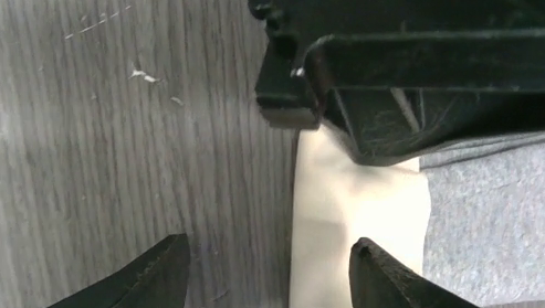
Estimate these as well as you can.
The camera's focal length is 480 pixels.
Operator: For the spot at (x=238, y=112) and the spot at (x=356, y=269), whose distance to the camera is larger? Tell me briefly.
Robot: Looks like the spot at (x=238, y=112).
Operator: Which is nearer in depth, the spot at (x=409, y=13) or the spot at (x=179, y=92)? Answer in a sentence.
Robot: That's the spot at (x=409, y=13).
Operator: the spot at (x=503, y=279) further than 100 millimetres from cam
Write 1 for yes and 0 for no.
Robot: 1
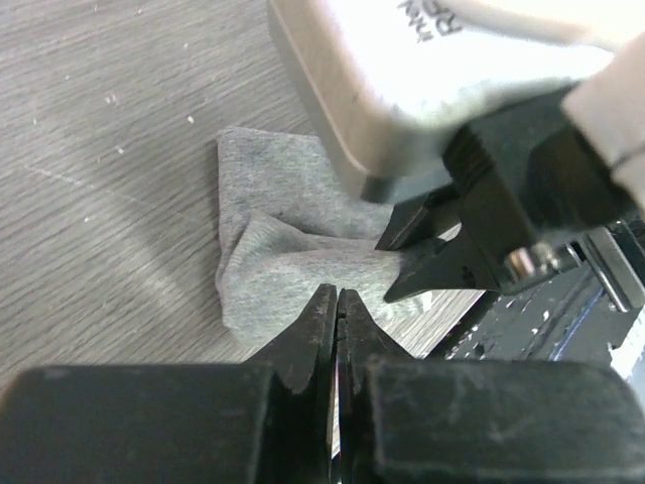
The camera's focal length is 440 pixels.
Operator: Which is nearer in depth, the spot at (x=575, y=456) or the spot at (x=140, y=210)? Answer in a sentence.
Robot: That's the spot at (x=575, y=456).
Operator: the spot at (x=21, y=118) further than 300 millimetres from cam
Write 1 for yes and 0 for no.
Robot: 0
